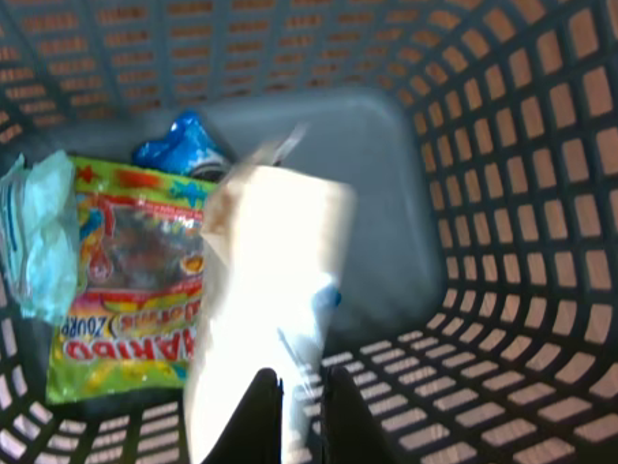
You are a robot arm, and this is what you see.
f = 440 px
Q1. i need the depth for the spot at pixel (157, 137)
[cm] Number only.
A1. 36.7

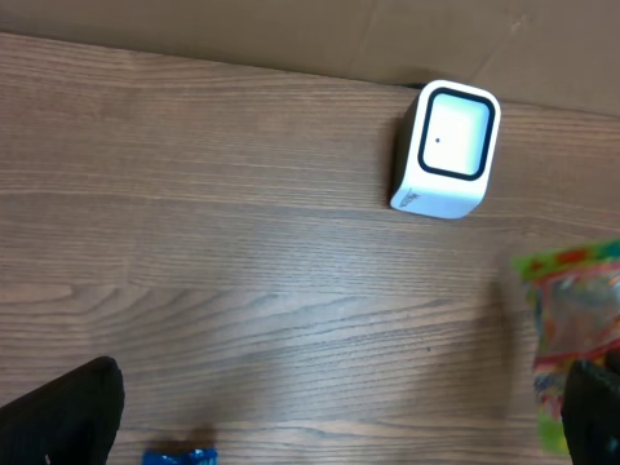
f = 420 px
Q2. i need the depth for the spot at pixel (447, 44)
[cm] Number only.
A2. 43.5

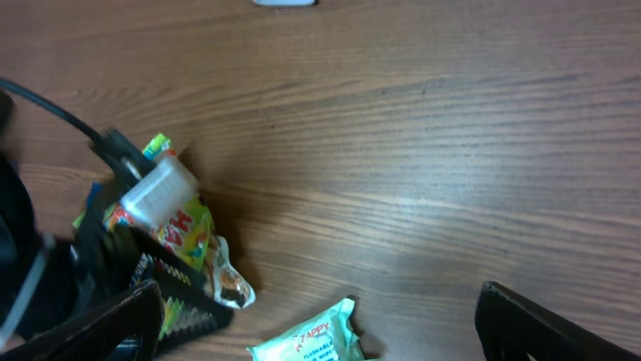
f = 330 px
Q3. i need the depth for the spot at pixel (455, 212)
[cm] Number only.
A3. 29.8

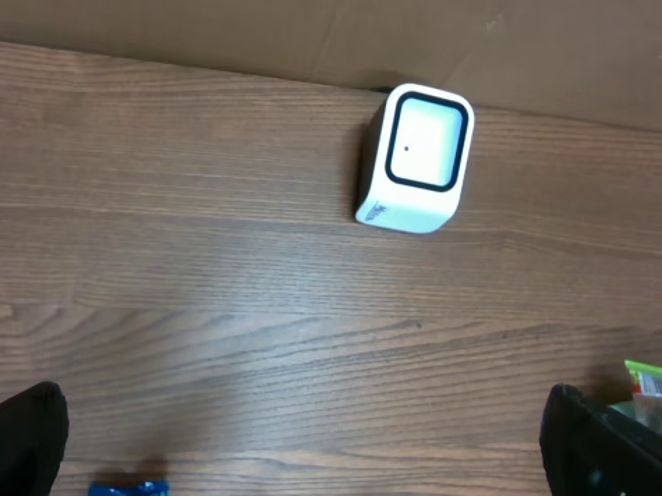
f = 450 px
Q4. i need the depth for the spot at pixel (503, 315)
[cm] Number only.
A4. 49.3

